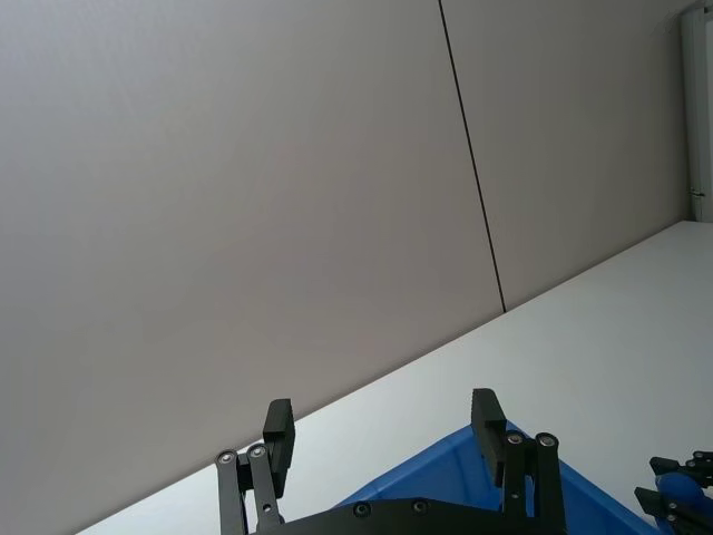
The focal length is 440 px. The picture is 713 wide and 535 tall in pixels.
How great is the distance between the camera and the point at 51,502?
470mm

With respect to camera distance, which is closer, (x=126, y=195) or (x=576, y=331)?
(x=126, y=195)

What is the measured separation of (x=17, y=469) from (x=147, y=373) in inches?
6.02

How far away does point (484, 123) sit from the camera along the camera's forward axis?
611mm

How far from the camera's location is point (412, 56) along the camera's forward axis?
555 millimetres

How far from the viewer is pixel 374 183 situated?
1.847ft

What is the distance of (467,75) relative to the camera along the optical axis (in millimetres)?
587

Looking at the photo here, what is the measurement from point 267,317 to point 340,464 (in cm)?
18.7

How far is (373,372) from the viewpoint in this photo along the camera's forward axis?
607mm

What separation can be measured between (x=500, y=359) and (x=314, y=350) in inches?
9.44

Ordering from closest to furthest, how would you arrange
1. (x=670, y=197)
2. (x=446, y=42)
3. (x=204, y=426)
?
1. (x=204, y=426)
2. (x=446, y=42)
3. (x=670, y=197)

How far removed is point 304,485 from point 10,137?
17.45 inches

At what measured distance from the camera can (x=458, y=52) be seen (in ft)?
1.892

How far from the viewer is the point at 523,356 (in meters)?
0.559

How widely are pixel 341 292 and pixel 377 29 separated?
32.8 cm

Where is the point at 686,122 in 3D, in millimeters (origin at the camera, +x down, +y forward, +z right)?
(-240, 751, 567)

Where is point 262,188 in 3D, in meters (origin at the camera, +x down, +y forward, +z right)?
(-0.083, 0.508, -0.111)

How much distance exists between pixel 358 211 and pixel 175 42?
27.2cm

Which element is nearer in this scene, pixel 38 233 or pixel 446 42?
pixel 38 233

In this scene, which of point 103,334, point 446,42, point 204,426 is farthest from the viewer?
point 446,42

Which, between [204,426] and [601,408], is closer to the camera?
[601,408]

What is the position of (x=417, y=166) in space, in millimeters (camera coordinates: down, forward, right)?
(-125, 583, 78)

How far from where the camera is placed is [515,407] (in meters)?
0.479
